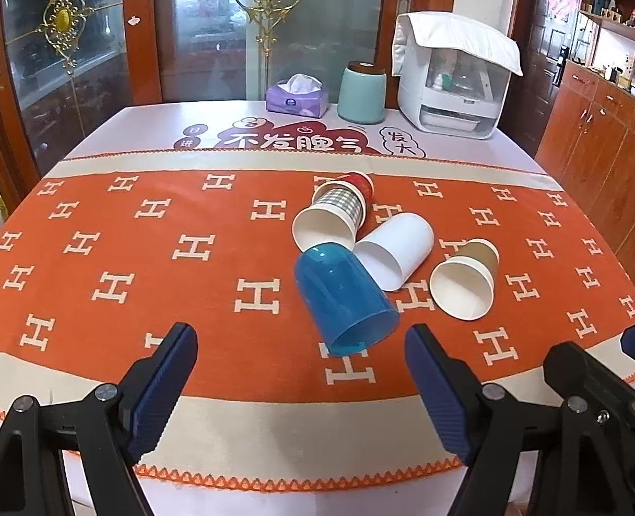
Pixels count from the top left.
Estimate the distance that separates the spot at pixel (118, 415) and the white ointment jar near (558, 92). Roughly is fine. not in frame
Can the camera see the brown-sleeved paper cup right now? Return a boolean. true
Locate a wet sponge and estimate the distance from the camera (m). wet sponge not found
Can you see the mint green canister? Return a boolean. true
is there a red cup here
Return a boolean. true
